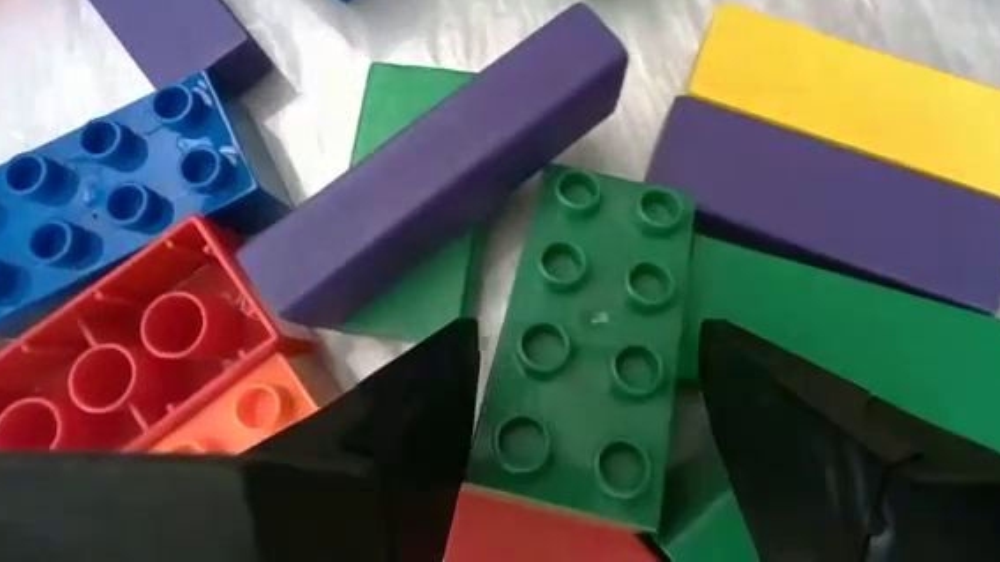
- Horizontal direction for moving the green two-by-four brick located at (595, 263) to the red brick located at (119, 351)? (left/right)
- left
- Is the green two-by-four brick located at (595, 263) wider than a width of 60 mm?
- no
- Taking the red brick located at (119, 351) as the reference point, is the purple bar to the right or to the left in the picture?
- right
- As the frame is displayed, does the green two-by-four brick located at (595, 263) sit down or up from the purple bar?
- down
